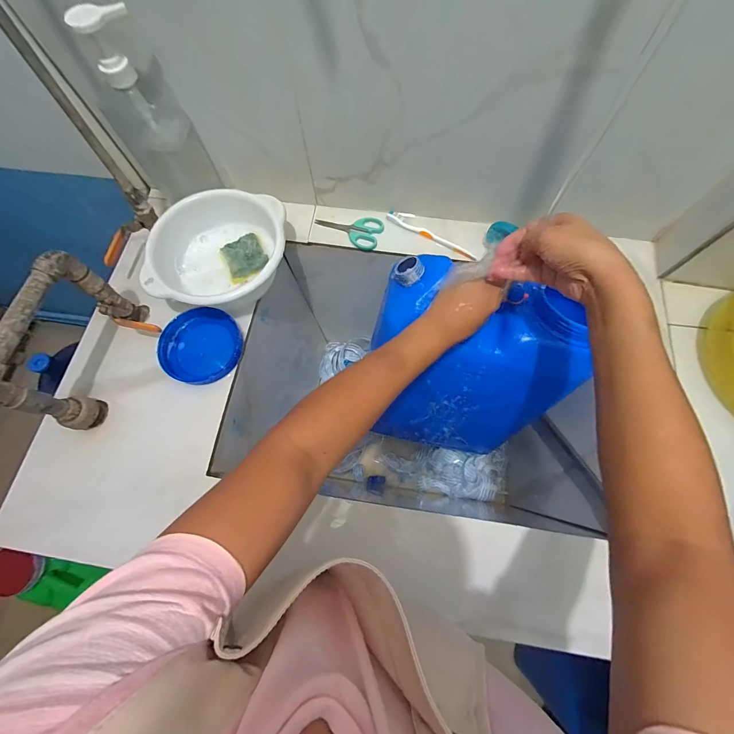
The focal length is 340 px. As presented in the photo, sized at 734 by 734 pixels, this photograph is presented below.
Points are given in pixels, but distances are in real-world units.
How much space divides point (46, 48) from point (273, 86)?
0.31 m

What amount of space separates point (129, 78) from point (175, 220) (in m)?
0.17

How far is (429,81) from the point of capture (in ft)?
1.32

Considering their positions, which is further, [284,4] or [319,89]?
[319,89]

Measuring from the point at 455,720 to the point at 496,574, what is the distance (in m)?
0.27

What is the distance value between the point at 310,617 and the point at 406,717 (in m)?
0.08

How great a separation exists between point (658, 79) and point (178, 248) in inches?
26.47

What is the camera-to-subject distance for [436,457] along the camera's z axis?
84.9cm

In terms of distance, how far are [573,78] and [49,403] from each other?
726mm

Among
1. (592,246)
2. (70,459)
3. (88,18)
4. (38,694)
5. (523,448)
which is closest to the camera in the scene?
(38,694)

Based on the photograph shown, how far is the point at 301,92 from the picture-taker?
442 millimetres

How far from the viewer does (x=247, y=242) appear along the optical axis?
1.847 ft

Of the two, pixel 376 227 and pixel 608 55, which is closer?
pixel 608 55

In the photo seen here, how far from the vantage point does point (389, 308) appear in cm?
50.7

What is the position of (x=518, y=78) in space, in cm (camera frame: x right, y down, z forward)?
(17.0, -32.3, 37.7)

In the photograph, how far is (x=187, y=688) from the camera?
0.16 meters

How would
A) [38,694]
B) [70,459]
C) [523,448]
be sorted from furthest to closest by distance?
[523,448] → [70,459] → [38,694]

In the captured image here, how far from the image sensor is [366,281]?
859mm

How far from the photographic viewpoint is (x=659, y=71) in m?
0.38

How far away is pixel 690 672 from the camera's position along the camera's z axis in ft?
0.57

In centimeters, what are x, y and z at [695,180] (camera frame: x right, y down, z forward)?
(45.0, -25.6, 46.1)

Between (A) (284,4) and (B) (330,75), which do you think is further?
(B) (330,75)

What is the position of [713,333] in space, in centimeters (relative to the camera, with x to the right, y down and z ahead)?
(51.0, -4.9, 49.6)
